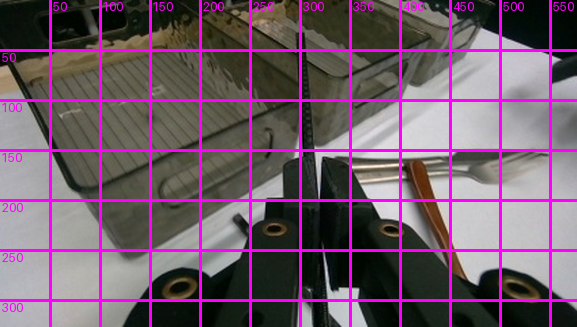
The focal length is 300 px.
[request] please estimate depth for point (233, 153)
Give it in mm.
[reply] 266 millimeters
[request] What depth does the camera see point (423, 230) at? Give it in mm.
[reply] 237 millimeters
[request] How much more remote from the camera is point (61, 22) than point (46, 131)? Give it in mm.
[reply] 133 millimeters
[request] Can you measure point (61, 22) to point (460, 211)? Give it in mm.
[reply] 422 millimeters
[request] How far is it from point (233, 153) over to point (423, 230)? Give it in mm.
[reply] 173 millimeters
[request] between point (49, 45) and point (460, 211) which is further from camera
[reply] point (49, 45)
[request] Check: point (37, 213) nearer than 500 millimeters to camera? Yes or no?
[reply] yes
